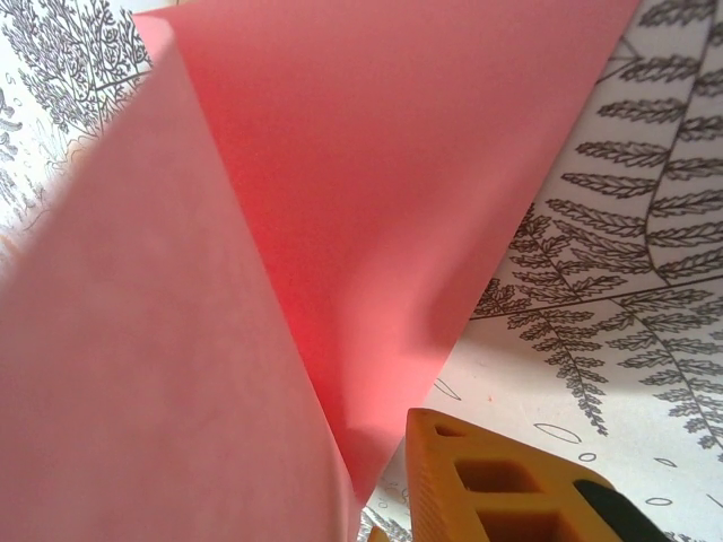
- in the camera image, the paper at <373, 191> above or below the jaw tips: above
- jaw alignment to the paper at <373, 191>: 1 mm to the right and 49 mm up
